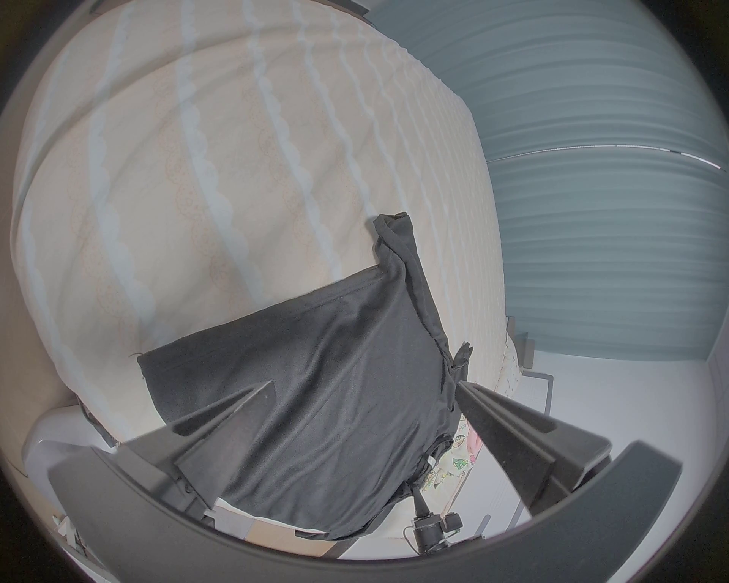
**how far away is the spot at (254, 232) from the camera in this shot
I need it in inches.**
5.3 in.

**Depth check: is the spot at (325, 267) in front of the spot at (515, 291) from the camera's point of view? Write 1 for yes and 0 for no.**
1

**depth check: the spot at (461, 377) vs the spot at (200, 386), which is farther**
The spot at (461, 377).

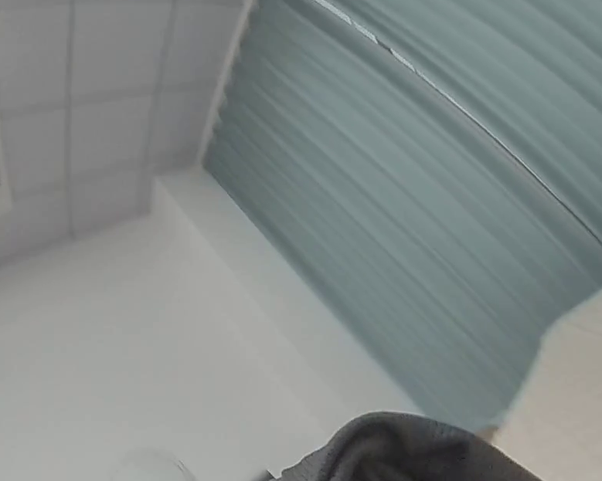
**how far away is the spot at (293, 140) from the camera in this shot
I need it in inches.**
104.0 in.

